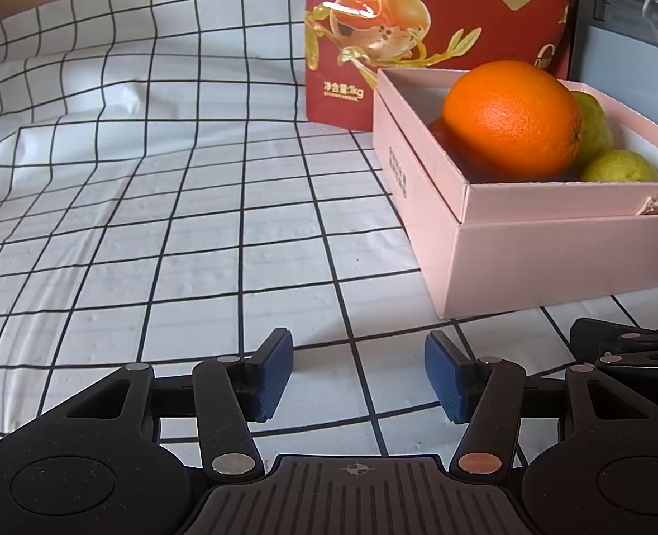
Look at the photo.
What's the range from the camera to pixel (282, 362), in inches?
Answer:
Roughly 5 in
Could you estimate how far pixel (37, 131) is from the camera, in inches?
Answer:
Roughly 12 in
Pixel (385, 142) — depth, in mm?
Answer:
Roughly 272 mm
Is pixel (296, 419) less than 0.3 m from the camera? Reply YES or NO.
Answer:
YES
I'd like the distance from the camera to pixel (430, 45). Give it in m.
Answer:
Roughly 0.30 m
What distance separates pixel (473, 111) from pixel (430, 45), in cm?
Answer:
Roughly 15 cm
